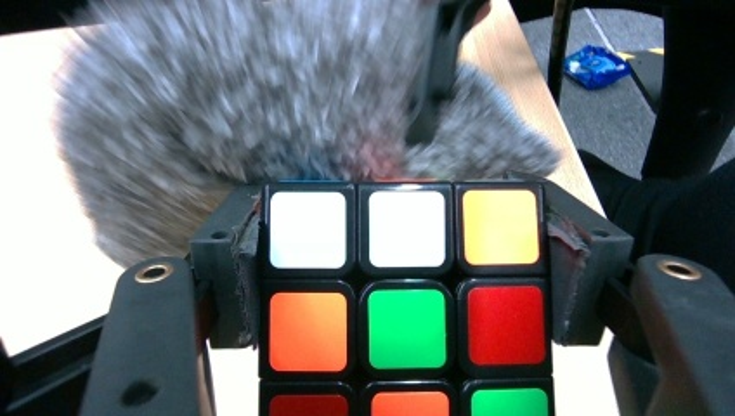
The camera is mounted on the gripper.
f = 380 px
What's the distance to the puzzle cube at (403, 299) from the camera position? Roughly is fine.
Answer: roughly 0.07 meters
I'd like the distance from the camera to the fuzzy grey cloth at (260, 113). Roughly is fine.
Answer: roughly 0.09 meters
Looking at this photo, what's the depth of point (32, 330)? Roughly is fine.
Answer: roughly 0.21 meters
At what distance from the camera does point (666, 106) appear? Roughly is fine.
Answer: roughly 0.37 meters
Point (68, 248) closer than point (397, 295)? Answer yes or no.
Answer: no
